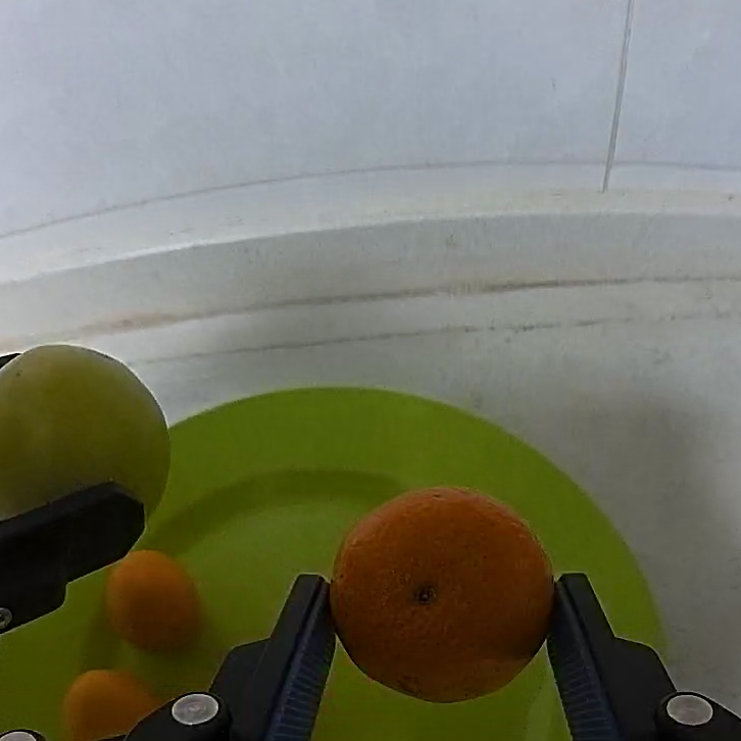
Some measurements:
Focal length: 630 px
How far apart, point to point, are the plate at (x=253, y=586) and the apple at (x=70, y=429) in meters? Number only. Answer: 0.112
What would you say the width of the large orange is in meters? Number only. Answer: 0.041
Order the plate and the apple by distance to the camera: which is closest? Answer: apple
